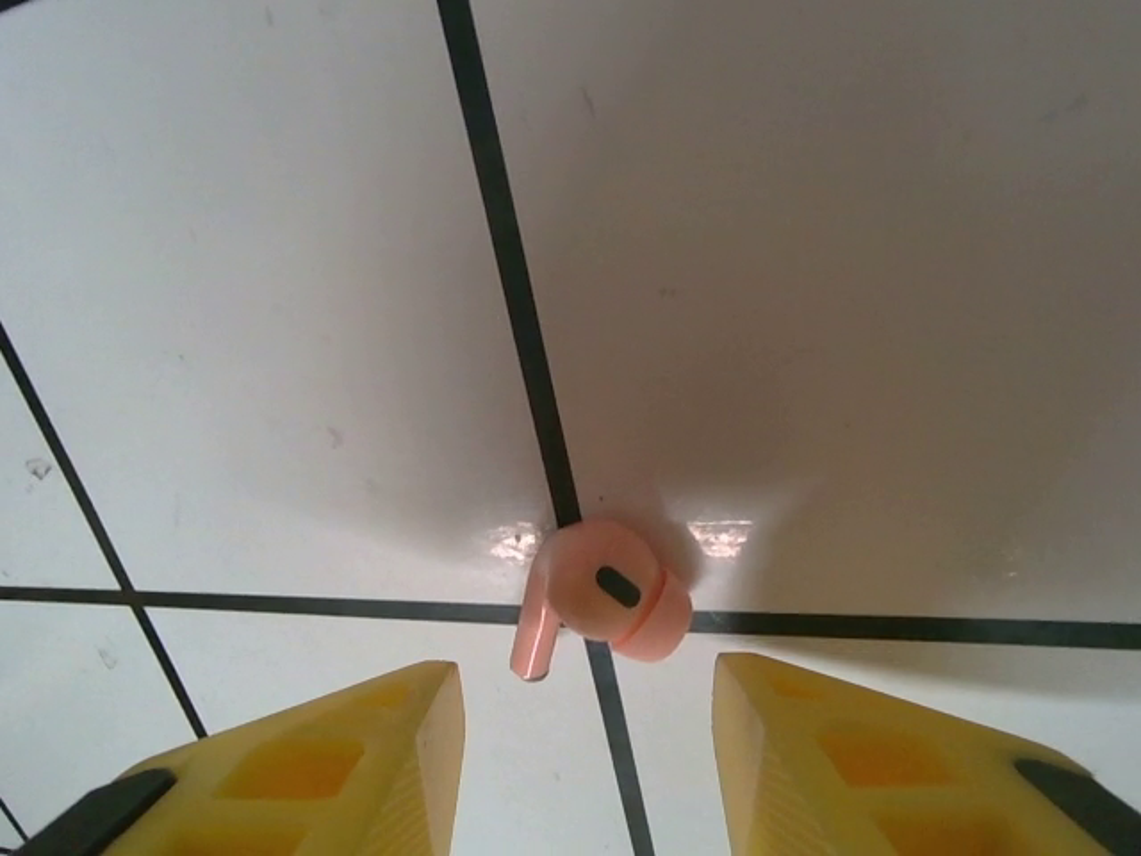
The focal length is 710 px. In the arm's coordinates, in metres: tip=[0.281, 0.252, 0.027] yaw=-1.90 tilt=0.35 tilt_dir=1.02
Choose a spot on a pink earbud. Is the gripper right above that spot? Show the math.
Pink earbud: at (599, 584)
Spot straight below the gripper: (598, 668)
Error right in the picture ≈ 0.001 m
Error up in the picture ≈ 0.015 m
Picture right, in the arm's axes = (cos(yaw), sin(yaw)) = (cos(-1.90), sin(-1.90)) = (-0.323, -0.946)
Picture up, in the arm's axes = (-sin(yaw), cos(yaw)) = (0.946, -0.323)
Move = error right × picture right + error up × picture up = 0.001 × (-0.323, -0.946) + 0.015 × (0.946, -0.323) = (0.014, -0.006) m
Goal = tip + move = (0.281, 0.252) + (0.014, -0.006) = (0.295, 0.246) m
Distance to move = √(0.014² + (-0.006)²) = 0.015 m
Lined up (within 0.02 m)? 0.015 < 0.02, so yes
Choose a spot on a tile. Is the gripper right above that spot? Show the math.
Tile: at (255, 316)
Spot straight below the gripper: (598, 668)
Error right in the picture ≈ -0.055 m
Error up in the picture ≈ 0.046 m
Picture right, in the arm's axes = (cos(yaw), sin(yaw)) = (cos(-1.90), sin(-1.90)) = (-0.323, -0.946)
Picture up, in the arm's axes = (-sin(yaw), cos(yaw)) = (0.946, -0.323)
Move = error right × picture right + error up × picture up = -0.055 × (-0.323, -0.946) + 0.046 × (0.946, -0.323) = (0.061, 0.037) m
Goal = tip + move = (0.281, 0.252) + (0.061, 0.037) = (0.342, 0.289) m
Distance to move = √(0.061² + 0.037²) = 0.071 m
Lined up (within 0.02 m)? 0.071 ≥ 0.02, so no
